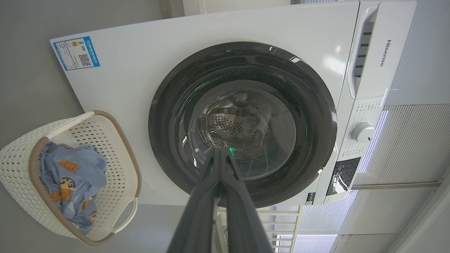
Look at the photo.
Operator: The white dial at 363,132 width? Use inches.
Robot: 2.0 inches.
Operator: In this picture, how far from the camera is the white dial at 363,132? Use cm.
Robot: 43.1 centimeters.
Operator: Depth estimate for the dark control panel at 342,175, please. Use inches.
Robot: 20.6 inches.
